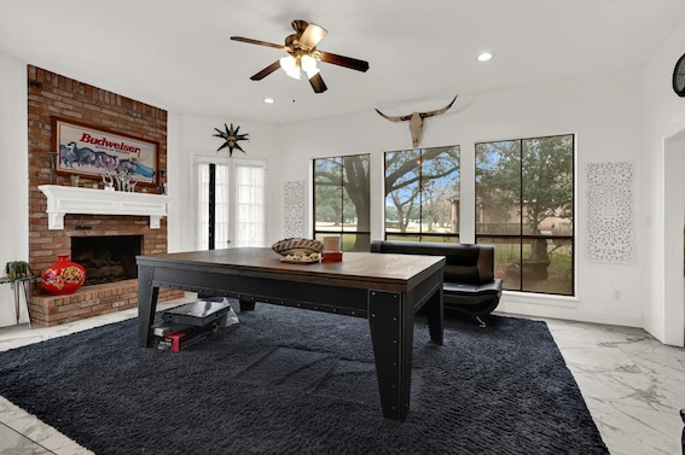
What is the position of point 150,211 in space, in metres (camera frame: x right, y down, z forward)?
(-2.55, -0.21, 4.54)

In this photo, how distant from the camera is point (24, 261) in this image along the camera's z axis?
350 centimetres

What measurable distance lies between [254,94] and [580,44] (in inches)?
137

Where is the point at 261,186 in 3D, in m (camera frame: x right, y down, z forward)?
(-1.33, -0.68, 5.62)

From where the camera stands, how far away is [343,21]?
2642 mm

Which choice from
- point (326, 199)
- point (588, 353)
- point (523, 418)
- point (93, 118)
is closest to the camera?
point (523, 418)

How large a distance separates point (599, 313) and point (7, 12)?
19.7 feet

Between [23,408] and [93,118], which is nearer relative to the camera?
[23,408]

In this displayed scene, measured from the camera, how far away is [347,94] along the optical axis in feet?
14.0

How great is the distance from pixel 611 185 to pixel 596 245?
656mm

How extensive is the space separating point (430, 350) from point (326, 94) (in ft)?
10.6

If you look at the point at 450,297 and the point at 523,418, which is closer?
the point at 523,418

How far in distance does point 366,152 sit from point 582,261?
2987mm

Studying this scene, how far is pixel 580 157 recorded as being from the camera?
12.1ft

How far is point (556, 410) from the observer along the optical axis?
6.15ft

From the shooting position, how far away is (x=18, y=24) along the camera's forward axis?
278cm

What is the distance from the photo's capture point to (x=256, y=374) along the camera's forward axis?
7.61ft

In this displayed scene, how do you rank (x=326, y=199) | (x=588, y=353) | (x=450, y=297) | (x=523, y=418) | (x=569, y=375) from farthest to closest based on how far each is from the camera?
(x=326, y=199), (x=450, y=297), (x=588, y=353), (x=569, y=375), (x=523, y=418)

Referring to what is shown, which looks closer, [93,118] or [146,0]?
[146,0]

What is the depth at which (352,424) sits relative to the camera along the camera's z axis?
5.73 ft

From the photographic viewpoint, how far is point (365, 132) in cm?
494

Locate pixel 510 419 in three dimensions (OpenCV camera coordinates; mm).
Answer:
(887, 1011, 1795)

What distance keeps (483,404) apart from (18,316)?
4264 millimetres
